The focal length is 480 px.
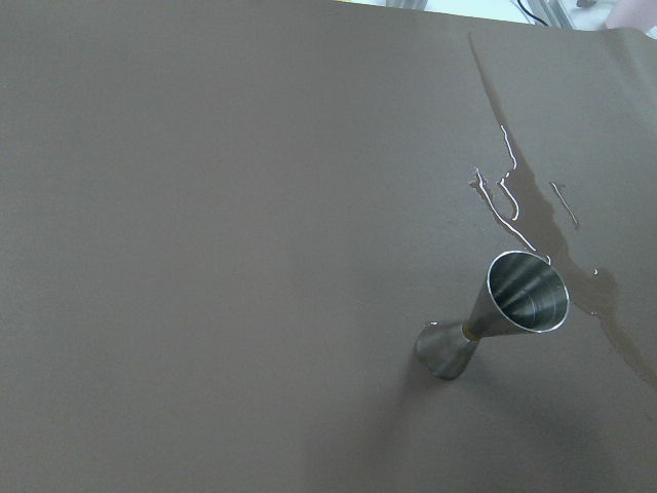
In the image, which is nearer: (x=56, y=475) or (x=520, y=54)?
(x=56, y=475)

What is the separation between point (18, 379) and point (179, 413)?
10.0cm

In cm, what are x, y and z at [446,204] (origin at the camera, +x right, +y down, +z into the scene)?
(10.2, -3.9, 41.8)

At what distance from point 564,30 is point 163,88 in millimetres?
468

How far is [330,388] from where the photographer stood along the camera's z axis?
1.071 feet

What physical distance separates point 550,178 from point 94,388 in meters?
0.421

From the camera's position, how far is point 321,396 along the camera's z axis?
32.3cm

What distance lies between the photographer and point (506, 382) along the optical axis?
1.157 ft

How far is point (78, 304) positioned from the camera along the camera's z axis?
1.052 ft

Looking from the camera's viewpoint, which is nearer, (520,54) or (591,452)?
(591,452)

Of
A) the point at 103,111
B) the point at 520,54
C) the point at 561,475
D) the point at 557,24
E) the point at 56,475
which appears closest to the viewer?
the point at 56,475

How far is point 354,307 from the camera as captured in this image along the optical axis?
357 mm

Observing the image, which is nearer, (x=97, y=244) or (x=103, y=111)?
(x=97, y=244)

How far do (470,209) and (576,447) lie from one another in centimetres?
20.1

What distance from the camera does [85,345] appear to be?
0.310 m

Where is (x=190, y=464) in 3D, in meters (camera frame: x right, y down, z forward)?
(-0.084, 0.131, 0.290)

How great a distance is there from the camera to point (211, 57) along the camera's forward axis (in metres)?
0.445

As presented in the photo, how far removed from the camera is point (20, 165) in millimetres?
358

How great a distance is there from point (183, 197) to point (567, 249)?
32.9cm

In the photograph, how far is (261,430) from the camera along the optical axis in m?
0.306

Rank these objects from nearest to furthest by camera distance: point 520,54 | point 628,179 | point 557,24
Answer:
1. point 628,179
2. point 520,54
3. point 557,24

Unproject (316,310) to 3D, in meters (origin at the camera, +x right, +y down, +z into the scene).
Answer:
(-0.009, 0.045, 0.350)

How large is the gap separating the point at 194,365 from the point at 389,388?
0.134 metres
